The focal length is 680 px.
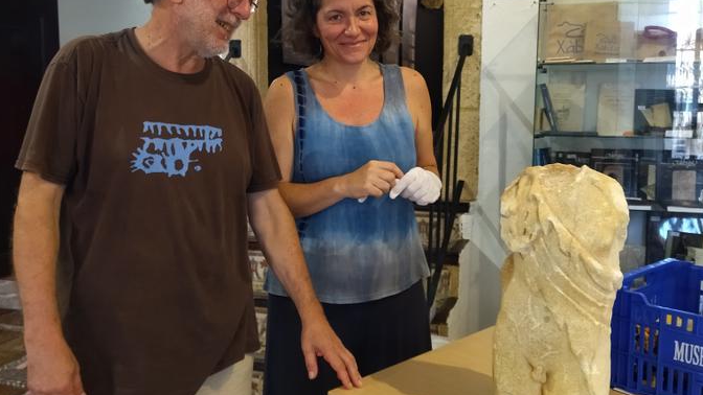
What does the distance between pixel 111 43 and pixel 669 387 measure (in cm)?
122

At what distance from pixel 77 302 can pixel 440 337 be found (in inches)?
92.7

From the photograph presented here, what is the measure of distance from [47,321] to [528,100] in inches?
114

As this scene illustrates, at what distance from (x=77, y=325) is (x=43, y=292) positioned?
12 cm

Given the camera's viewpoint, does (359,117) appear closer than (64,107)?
No

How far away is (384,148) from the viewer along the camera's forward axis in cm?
169

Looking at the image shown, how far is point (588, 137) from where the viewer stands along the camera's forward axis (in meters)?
3.36

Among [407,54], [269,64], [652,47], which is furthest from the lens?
[407,54]

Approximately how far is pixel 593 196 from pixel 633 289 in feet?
1.08

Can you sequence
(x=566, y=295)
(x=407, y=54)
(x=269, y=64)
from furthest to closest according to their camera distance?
(x=407, y=54), (x=269, y=64), (x=566, y=295)

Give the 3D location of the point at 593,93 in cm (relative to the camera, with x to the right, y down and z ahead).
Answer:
(119, -51, 333)

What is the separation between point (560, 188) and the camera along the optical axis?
41.8 inches

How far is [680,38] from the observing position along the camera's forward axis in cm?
307

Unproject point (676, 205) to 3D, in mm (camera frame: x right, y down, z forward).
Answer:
(1525, 36, 3202)

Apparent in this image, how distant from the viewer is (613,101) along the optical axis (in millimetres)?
3290

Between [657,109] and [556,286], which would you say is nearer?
[556,286]

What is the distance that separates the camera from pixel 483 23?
364 centimetres

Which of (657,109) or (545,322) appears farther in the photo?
(657,109)

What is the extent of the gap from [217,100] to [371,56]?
29.9 inches

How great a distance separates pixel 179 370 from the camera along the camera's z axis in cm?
137

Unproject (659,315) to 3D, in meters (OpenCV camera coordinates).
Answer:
(0.54, 0.21, 1.20)

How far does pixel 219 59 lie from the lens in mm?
1505

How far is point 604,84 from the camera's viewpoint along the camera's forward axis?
10.8 ft
